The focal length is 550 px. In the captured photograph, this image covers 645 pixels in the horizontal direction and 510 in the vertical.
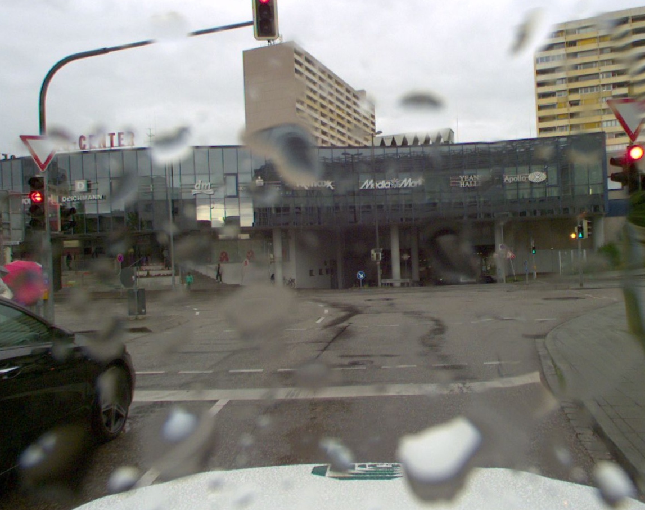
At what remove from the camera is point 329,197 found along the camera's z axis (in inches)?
1929

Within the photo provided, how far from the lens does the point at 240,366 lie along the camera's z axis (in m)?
7.59

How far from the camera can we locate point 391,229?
5275 cm

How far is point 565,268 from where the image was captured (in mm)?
54328

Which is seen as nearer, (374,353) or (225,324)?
(374,353)

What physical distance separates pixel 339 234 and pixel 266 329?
5125 cm

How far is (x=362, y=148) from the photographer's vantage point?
4942cm

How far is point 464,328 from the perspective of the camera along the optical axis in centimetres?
1076

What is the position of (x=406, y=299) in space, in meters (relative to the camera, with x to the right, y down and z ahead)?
(3.35, 1.70, 21.19)

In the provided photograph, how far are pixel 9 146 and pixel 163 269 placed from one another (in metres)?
37.7

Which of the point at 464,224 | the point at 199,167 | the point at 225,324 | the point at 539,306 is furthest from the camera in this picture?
the point at 464,224

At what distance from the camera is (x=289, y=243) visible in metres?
53.3

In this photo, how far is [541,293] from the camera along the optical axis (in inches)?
806

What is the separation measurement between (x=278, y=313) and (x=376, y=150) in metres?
35.4

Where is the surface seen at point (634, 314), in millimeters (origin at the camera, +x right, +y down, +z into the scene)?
(6781, 1274, 11524)

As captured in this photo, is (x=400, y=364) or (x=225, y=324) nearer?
(x=400, y=364)

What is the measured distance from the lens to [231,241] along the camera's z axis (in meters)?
52.2

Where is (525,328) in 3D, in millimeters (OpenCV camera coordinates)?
(3922, 1390, 10314)

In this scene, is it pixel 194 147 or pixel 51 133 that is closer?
pixel 51 133

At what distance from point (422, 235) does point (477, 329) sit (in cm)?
5033

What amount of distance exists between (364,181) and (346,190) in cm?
176

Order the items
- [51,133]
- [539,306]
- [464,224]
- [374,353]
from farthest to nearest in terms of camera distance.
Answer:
[464,224] → [539,306] → [51,133] → [374,353]

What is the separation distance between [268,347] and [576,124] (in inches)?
253
